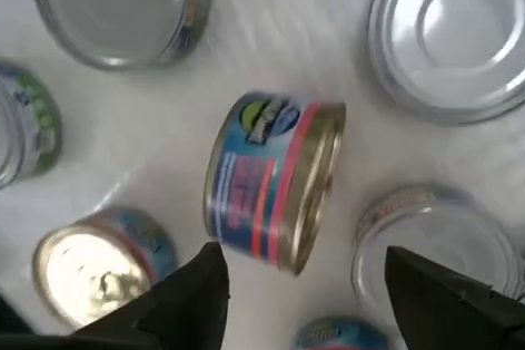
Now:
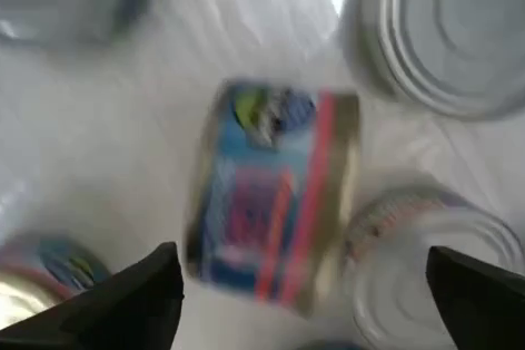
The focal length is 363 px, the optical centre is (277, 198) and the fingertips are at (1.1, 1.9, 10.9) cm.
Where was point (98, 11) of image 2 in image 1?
[159, 46]
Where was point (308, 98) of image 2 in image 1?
[298, 106]
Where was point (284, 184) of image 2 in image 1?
[267, 170]
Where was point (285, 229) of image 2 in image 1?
[267, 204]
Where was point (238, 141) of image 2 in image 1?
[239, 137]
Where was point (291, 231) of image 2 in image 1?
[272, 206]
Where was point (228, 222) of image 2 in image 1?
[230, 197]
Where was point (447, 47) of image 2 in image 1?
[430, 62]
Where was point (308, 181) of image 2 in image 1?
[285, 168]
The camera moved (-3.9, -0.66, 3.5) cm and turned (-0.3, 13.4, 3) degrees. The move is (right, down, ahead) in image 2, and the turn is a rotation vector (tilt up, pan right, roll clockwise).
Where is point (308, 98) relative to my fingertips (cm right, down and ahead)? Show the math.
Same point in image 1: (298, 106)
Lens distortion: small
Corrected for the turn = (298, 106) rotated by (0.3, -13.4, -3) degrees = (207, 104)
Disparity in x = 207 − 308 = -101 px
Pixels from centre = 207 − 277 = -70 px
Depth = (focal length × move right − pixels from centre × move ahead) ÷ disparity = (363 × (-3.9) − (-70) × 3.5) ÷ (-101) = (-1415.7 − (-245)) ÷ (-101) = -1170.7 ÷ (-101) = 11.6 cm
Right of the camera = (x − centre x) × depth ÷ focal length = (308 − 277) × 11.6 ÷ 363 = 1.0 cm
Down from the camera = (y − centre y) × depth ÷ focal length = (98 − 198) × 11.6 ÷ 363 = -3.2 cm
From the fingertips = (right, down, depth) − fingertips = (1.0, -3.2, 11.6) − (1.1, 1.9, 10.9) = (-0.1, -5.1, 0.7) cm
Between the fingers? no
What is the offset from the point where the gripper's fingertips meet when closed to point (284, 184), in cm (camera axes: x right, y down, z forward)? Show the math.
Same point in image 1: (267, 170)
Lens distortion: small
Corrected for the turn = (267, 170) rotated by (0.3, -13.4, -3) degrees = (178, 170)
Disparity in x = 178 − 284 = -106 px
Pixels from centre = 178 − 277 = -99 px
Depth = (focal length × move right − pixels from centre × move ahead) ÷ disparity = (363 × (-3.9) − (-99) × 3.5) ÷ (-106) = (-1415.7 − (-346.5)) ÷ (-106) = -1069.2 ÷ (-106) = 10.1 cm
Right of the camera = (x − centre x) × depth ÷ focal length = (284 − 277) × 10.1 ÷ 363 = 0.2 cm
Down from the camera = (y − centre y) × depth ÷ focal length = (184 − 198) × 10.1 ÷ 363 = -0.4 cm
From the fingertips = (right, down, depth) − fingertips = (0.2, -0.4, 10.1) − (1.1, 1.9, 10.9) = (-0.9, -2.3, -0.8) cm
Between the fingers? no
